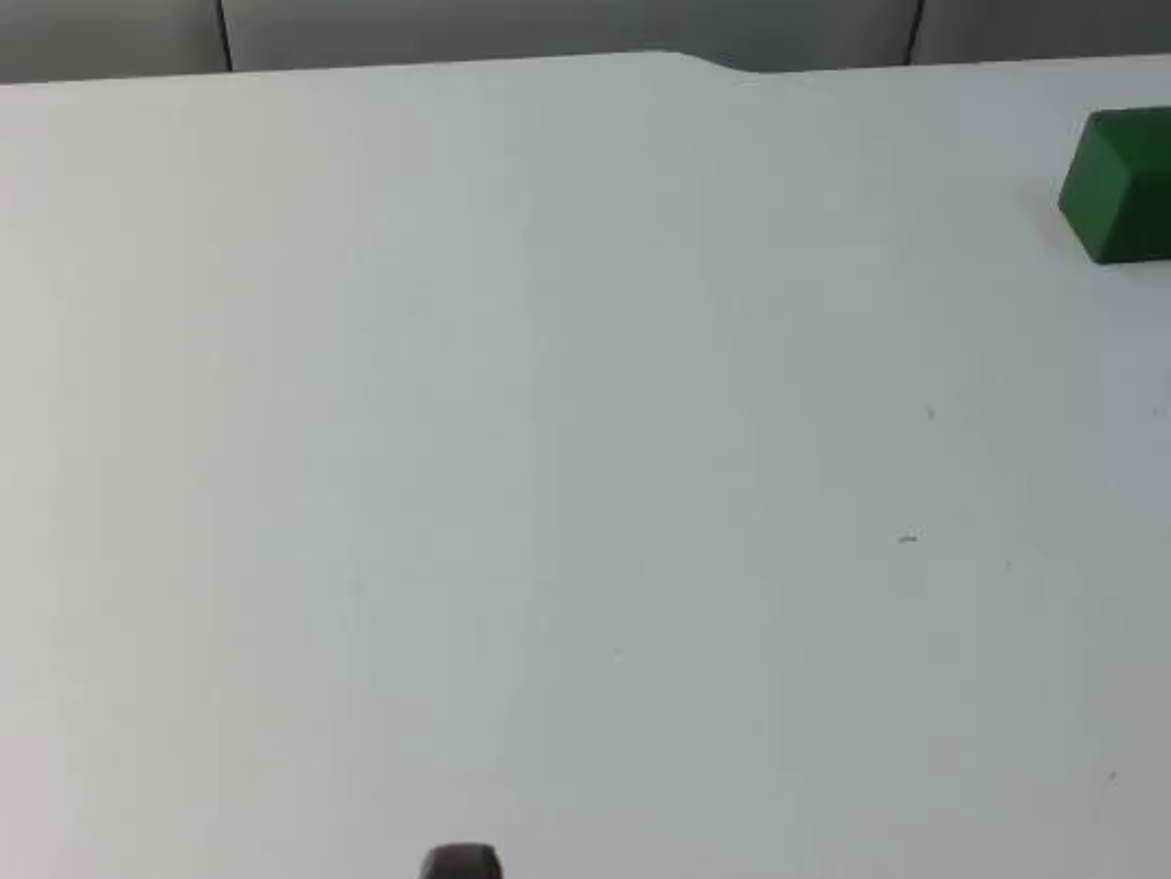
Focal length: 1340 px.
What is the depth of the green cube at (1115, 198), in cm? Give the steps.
True size ≈ 6.8 cm
Opposite edges: (1115, 112), (1115, 261)
Size in pixels = 261 - 112 = 149 px
Distance from the camera = focal length * true size / size in pixels = 1340 * 6.8 / 149 = 61.2 cm
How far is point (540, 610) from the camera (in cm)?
50.7
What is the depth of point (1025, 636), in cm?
49.3
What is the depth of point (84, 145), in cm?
72.2
